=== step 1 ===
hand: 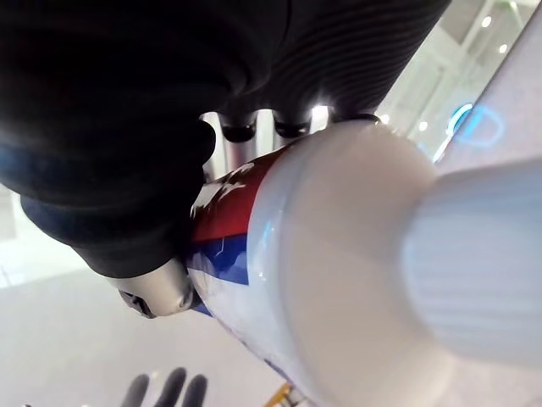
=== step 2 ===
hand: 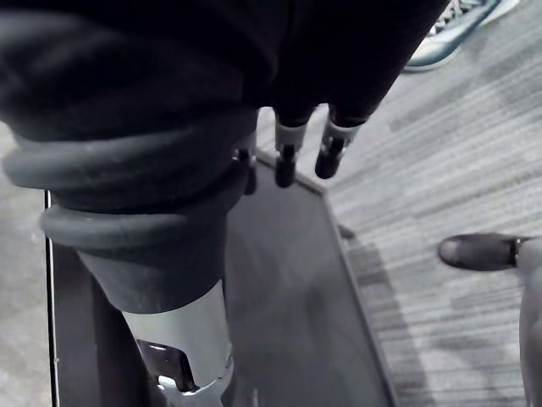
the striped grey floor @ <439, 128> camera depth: 575 millimetres
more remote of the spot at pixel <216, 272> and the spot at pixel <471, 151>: the spot at pixel <471, 151>
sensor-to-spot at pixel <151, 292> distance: 68 millimetres
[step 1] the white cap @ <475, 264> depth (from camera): 44 millimetres
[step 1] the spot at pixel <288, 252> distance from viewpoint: 52 millimetres
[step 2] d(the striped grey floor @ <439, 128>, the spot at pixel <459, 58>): 160 millimetres
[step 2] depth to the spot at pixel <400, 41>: 67 millimetres
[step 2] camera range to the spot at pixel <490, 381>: 475 millimetres
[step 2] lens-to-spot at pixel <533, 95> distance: 484 millimetres
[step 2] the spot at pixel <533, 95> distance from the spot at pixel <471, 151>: 142 millimetres
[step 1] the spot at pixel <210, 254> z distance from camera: 81 millimetres
